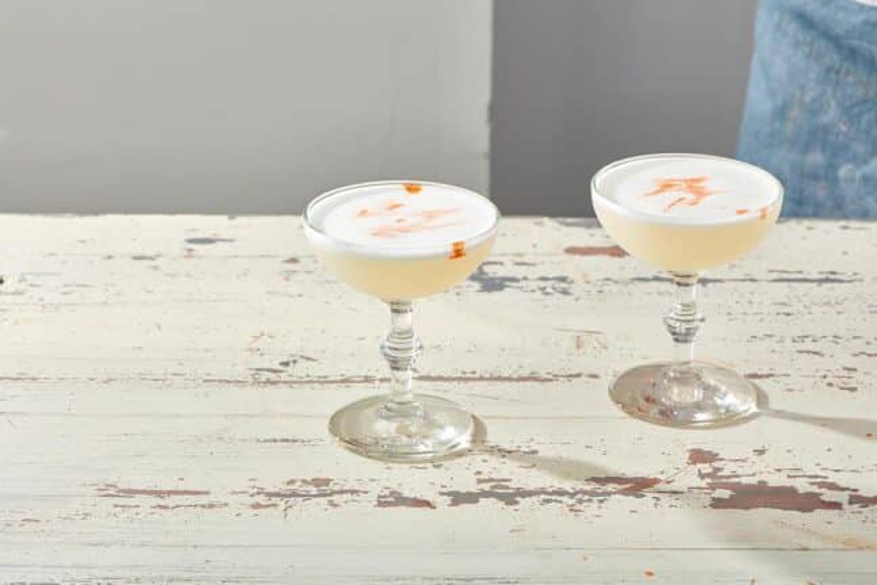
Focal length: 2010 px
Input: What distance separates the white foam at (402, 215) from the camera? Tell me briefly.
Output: Depth: 982 millimetres.
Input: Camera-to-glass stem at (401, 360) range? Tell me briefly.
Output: The depth is 997 millimetres.
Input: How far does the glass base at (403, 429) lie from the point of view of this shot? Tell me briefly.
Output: About 1006 millimetres.
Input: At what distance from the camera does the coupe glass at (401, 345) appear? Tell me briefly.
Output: Looks like 994 millimetres.
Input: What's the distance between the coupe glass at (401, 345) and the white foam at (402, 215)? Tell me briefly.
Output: 65 millimetres
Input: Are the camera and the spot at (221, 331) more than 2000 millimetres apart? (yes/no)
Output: No
